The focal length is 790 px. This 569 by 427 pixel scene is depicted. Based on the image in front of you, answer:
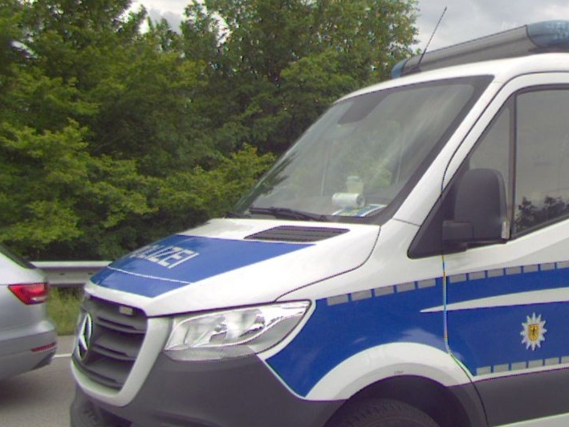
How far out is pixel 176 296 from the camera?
10.2ft

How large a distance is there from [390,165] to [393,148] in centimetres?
13

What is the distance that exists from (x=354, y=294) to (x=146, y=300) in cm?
81

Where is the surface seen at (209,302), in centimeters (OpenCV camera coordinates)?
(-27, 33, 307)

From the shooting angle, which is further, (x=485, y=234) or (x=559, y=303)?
(x=485, y=234)

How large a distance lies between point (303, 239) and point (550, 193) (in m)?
1.50

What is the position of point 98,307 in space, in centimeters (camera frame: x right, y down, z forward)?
(-76, 38, 344)

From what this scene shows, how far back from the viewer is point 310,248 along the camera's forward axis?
317cm

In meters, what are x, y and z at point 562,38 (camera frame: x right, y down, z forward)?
(1.41, -0.85, 3.85)

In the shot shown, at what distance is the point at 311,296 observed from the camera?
121 inches

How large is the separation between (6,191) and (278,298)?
12.7m

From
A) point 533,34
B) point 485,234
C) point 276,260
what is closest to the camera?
point 276,260

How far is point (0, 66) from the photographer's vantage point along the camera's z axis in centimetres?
1656

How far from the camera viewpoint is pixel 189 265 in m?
3.25

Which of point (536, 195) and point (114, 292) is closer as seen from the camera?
point (114, 292)

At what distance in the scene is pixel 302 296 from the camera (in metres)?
3.04

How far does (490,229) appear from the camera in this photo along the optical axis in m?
5.05

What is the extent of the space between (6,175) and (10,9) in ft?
9.28

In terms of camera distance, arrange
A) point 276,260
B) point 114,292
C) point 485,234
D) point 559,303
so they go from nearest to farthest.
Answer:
point 276,260
point 114,292
point 559,303
point 485,234

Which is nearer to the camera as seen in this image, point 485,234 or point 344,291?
point 344,291

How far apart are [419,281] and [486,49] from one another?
48.0 inches

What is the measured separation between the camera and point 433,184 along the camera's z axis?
17.2 ft

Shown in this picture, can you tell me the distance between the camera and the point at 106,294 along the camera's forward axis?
3.35 metres
